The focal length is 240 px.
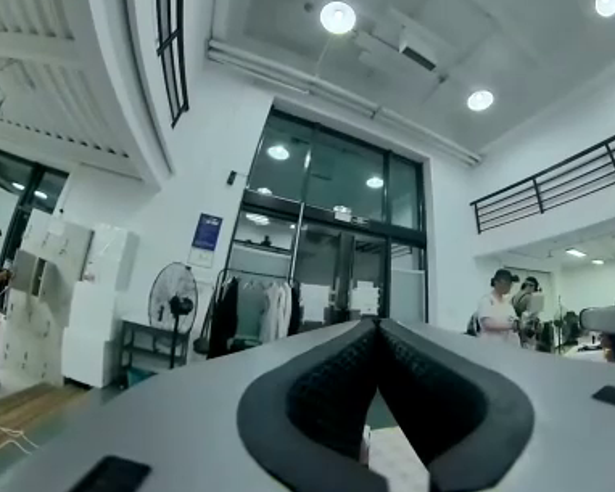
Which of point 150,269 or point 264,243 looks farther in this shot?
point 264,243

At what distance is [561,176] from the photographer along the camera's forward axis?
9.517 feet

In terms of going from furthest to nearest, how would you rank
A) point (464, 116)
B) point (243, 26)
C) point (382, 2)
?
point (464, 116)
point (243, 26)
point (382, 2)

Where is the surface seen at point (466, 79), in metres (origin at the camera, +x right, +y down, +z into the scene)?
(3.331, -3.642, 3.783)

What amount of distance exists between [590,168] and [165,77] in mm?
6840

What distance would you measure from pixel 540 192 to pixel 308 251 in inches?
184.86

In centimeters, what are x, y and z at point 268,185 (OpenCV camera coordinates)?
(-68.0, -99.1, 408.7)

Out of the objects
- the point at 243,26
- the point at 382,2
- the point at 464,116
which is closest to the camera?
the point at 382,2

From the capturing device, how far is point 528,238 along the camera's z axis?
3536 mm

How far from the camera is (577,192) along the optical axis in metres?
2.613

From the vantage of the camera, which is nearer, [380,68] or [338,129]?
[380,68]

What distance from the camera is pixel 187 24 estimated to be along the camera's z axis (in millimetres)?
2391

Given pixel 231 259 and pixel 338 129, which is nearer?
pixel 231 259

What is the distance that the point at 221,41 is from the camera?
3373mm

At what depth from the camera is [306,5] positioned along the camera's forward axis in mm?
3133

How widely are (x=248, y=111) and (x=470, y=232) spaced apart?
5.325m

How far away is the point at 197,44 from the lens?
2.952 metres

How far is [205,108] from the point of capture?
141.20 inches

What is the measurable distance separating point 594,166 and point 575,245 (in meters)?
1.906

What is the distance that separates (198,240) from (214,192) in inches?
27.83

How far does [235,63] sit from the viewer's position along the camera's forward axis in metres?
3.583

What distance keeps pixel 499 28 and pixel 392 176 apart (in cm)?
388.3

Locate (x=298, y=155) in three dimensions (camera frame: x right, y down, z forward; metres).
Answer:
(-0.209, -1.666, 4.377)
